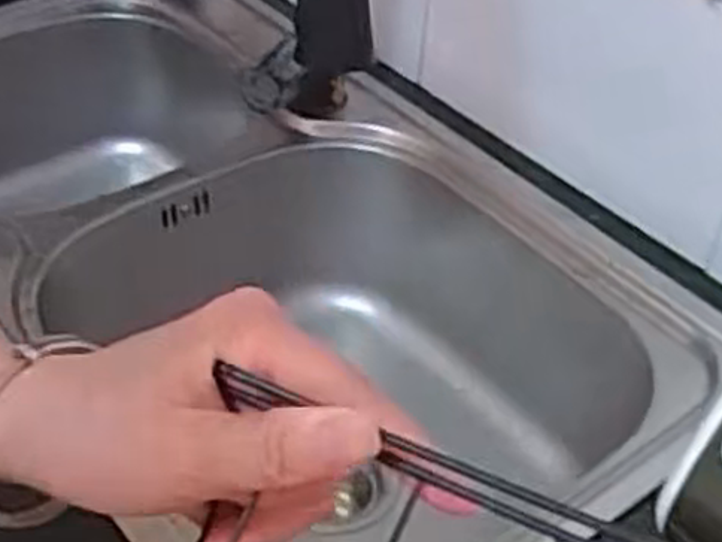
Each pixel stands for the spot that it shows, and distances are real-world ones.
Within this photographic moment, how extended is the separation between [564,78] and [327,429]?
630mm

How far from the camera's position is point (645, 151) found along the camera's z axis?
0.846 metres

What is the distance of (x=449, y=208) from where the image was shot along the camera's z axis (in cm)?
92.3

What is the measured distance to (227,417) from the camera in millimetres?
306

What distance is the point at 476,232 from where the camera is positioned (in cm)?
91.6

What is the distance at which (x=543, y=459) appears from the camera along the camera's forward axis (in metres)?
0.903

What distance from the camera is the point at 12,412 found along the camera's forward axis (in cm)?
32.4

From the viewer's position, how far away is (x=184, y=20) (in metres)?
1.076

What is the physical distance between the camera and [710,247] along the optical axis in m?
0.841

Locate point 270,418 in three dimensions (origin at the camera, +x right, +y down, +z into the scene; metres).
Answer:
(-0.024, 0.040, 0.302)

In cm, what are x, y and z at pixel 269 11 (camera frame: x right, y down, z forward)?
(-9.0, -25.5, 107.7)

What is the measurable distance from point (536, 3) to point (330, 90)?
0.644 ft

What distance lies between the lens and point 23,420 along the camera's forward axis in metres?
0.320

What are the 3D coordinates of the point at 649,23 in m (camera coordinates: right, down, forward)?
(0.208, -0.178, 0.788)
